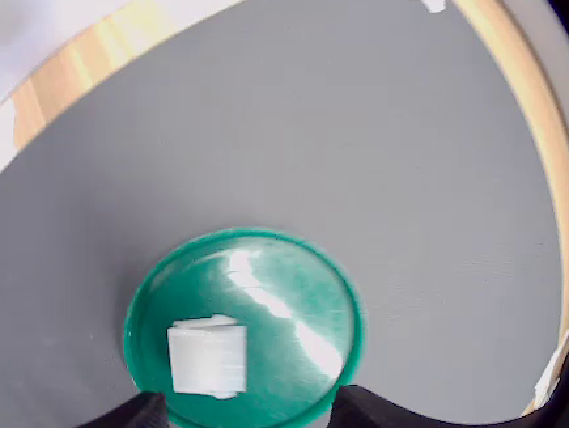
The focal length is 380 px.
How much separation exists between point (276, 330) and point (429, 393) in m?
0.091

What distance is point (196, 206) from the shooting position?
0.412 feet

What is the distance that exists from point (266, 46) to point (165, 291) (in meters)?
0.098

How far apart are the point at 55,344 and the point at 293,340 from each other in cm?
9.6

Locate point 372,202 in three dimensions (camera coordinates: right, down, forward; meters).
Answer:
(0.033, -0.004, 0.135)

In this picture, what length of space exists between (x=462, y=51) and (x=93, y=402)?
24.5cm

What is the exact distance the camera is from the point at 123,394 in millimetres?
117

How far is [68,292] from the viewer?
0.116 meters

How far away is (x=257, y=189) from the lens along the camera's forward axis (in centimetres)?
12.9

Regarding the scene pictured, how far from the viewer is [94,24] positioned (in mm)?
120

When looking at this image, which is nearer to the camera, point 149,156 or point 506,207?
point 149,156

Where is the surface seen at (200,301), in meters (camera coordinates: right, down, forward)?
(-0.028, 0.030, 0.121)

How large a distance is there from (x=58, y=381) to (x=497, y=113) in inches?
9.89

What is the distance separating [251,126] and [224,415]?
0.362ft

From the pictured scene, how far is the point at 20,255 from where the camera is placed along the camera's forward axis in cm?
11.3

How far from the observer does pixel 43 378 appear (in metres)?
0.110

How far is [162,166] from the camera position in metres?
0.124

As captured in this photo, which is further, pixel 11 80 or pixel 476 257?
pixel 476 257

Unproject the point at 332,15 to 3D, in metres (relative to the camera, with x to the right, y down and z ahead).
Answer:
(0.024, -0.085, 0.136)

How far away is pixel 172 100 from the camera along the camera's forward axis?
12.5cm

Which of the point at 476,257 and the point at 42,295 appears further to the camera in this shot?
the point at 476,257
